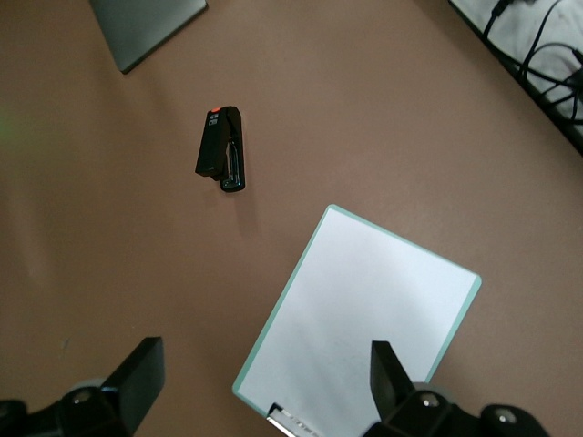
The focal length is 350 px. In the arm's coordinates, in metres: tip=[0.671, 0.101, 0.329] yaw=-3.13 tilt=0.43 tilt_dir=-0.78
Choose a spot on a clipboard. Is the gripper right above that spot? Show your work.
Clipboard: at (363, 286)
Where the gripper would land: (360, 306)
Gap right in the image: about 0.005 m
Gap up in the image: about 0.027 m
Image right, in the arm's axes = (cos(yaw), sin(yaw)) = (cos(-3.13), sin(-3.13)) = (-1.000, -0.012)
Image up, in the arm's axes = (-sin(yaw), cos(yaw)) = (0.012, -1.000)
Move = gap right * image right + gap up * image up = 0.005 * (-1.000, -0.012) + 0.027 * (0.012, -1.000) = (-0.005, -0.027) m
New position = tip + move = (0.671, 0.101) + (-0.005, -0.027) = (0.666, 0.074) m
Length of the move = sqrt((-0.005)^2 + (-0.027)^2) = 0.027 m
Lined up (within 0.02 m)? 0.027 >= 0.02, so no
